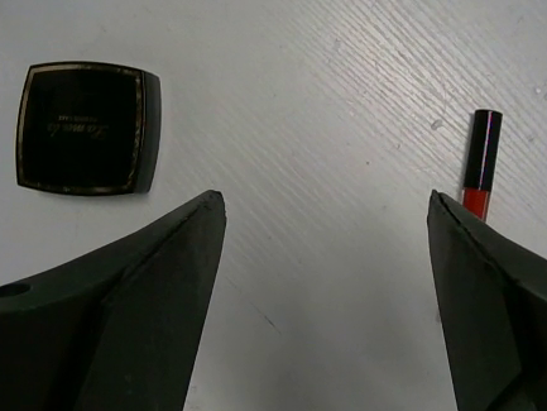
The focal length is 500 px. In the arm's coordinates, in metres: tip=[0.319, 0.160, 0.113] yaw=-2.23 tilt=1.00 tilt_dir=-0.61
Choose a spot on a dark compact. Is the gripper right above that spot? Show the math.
Dark compact: at (89, 119)
Where the gripper would land: (347, 204)
Offset right in the picture: about -0.127 m
Offset up in the picture: about 0.040 m
Picture right, in the arm's axes = (cos(yaw), sin(yaw)) = (cos(-2.23), sin(-2.23)) = (-0.612, -0.790)
Picture up, in the arm's axes = (-sin(yaw), cos(yaw)) = (0.790, -0.612)
Move = offset right * picture right + offset up * picture up = -0.127 * (-0.612, -0.790) + 0.040 * (0.790, -0.612) = (0.109, 0.076) m
New position = tip + move = (0.319, 0.160) + (0.109, 0.076) = (0.428, 0.236) m
Length of the move = sqrt(0.109^2 + 0.076^2) = 0.133 m
Lined up (within 0.02 m)? 0.133 >= 0.02, so no
